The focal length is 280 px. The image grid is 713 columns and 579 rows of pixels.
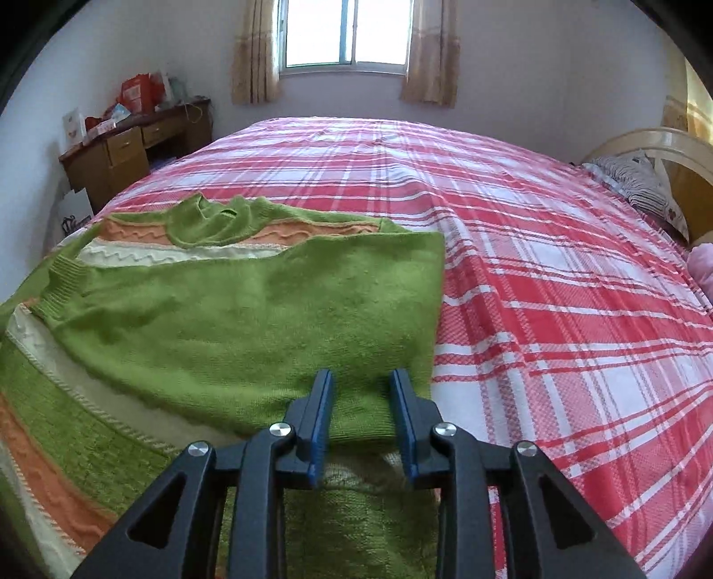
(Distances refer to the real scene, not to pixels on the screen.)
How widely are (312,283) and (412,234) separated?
0.088 meters

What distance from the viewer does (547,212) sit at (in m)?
0.332

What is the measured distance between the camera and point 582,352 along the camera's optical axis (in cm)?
14.9

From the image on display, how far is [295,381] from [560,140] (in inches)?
97.70

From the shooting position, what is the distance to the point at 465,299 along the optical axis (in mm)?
179

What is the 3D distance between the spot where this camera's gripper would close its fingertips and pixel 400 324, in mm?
36

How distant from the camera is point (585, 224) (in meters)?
0.328

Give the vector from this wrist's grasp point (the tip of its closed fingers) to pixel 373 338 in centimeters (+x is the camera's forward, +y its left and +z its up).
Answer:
(0.5, -0.6, 2.1)

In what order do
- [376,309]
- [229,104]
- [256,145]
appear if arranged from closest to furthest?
[376,309], [256,145], [229,104]

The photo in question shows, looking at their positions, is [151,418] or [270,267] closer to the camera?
[151,418]

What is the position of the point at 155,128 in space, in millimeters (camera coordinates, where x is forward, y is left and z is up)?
(1090, 1280, 1126)

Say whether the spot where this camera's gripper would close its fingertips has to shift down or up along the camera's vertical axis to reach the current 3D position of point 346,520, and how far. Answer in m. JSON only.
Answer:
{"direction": "down", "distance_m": 0.045}

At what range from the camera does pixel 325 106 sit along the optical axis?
161.5 cm

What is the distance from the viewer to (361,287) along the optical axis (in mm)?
164

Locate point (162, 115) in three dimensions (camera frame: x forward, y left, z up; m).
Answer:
(1.101, 1.268, 1.236)

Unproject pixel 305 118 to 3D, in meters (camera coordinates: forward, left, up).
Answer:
(0.995, 0.234, 0.831)

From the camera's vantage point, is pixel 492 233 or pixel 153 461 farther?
pixel 492 233

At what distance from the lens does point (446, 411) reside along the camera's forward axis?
123 millimetres

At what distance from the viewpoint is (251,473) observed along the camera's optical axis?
0.055 meters

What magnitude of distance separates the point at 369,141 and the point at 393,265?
0.515 meters

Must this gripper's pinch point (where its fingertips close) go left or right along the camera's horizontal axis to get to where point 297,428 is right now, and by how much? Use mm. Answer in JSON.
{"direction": "left", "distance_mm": 20}

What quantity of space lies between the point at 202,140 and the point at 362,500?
238.2 centimetres

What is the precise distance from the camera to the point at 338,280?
17.0 centimetres

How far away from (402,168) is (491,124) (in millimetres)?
1846

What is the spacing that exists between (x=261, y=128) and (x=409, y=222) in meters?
0.889

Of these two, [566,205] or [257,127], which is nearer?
[566,205]

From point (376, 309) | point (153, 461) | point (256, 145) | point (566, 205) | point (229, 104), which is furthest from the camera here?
point (229, 104)
